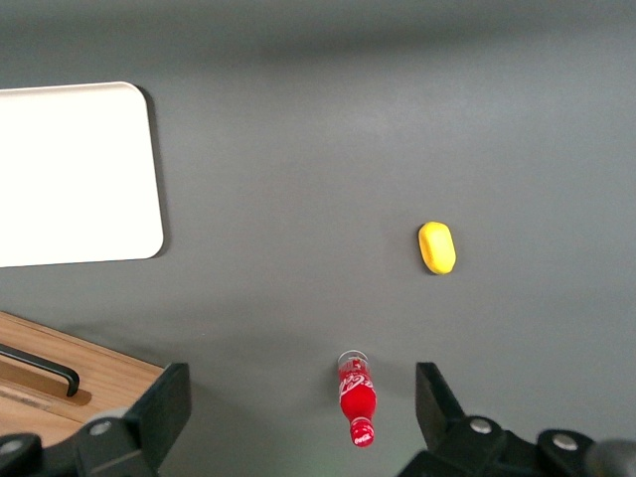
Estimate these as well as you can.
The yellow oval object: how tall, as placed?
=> It stands 4.3cm high.
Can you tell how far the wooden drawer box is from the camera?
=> 49.0cm from the camera.
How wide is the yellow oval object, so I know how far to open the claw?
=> I'd estimate 4.7cm.
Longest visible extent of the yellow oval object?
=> It measures roughly 8.2cm.
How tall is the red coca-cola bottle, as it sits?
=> Its top is 18.0cm up.
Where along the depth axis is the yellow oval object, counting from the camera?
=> Its depth is about 57.2cm.
